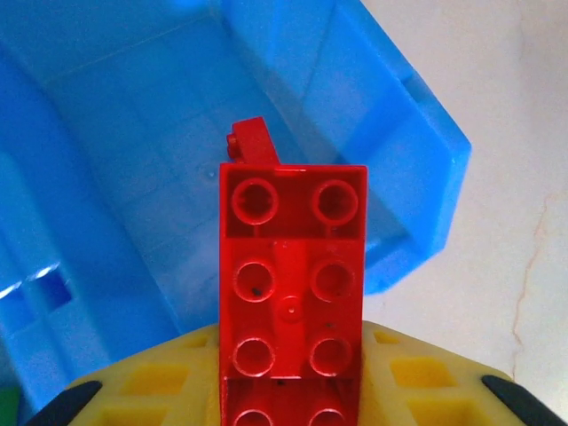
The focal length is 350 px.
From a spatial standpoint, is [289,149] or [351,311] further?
[289,149]

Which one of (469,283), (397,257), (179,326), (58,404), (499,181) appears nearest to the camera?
(58,404)

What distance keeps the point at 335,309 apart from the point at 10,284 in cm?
9.3

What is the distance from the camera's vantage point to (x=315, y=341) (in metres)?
0.078

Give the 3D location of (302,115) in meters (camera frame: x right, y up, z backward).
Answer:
(0.011, 0.061, -0.220)

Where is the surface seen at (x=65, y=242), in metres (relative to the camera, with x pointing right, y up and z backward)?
(-0.072, -0.010, -0.113)

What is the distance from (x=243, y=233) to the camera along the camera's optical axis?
7.9 centimetres

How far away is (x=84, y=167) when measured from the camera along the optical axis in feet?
0.690

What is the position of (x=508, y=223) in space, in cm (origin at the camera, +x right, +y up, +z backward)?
(16.3, -0.8, -25.1)

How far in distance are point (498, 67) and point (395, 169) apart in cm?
20.1

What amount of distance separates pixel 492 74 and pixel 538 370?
22.3 centimetres

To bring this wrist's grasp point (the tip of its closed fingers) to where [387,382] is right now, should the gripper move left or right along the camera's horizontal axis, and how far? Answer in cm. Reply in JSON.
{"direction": "right", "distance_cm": 1.7}

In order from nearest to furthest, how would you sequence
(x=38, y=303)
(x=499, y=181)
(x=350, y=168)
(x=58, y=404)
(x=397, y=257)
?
1. (x=58, y=404)
2. (x=350, y=168)
3. (x=38, y=303)
4. (x=397, y=257)
5. (x=499, y=181)

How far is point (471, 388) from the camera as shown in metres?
0.060

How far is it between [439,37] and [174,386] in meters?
0.318

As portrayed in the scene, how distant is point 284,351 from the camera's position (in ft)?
0.261

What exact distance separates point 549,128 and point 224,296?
313 millimetres

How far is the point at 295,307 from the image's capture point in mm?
79

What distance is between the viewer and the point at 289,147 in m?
0.240

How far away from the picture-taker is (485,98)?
276 millimetres

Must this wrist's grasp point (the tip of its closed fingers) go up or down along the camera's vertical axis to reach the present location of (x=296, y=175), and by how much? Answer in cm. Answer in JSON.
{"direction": "up", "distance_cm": 4.3}

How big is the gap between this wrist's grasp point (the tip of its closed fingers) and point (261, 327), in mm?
18

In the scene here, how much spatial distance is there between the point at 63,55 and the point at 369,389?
0.824 feet

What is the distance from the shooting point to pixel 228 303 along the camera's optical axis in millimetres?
78

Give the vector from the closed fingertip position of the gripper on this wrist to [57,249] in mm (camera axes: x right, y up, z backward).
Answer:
(-70, 24, -11)

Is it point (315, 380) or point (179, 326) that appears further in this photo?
point (179, 326)

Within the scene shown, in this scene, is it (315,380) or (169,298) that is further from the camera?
(169,298)
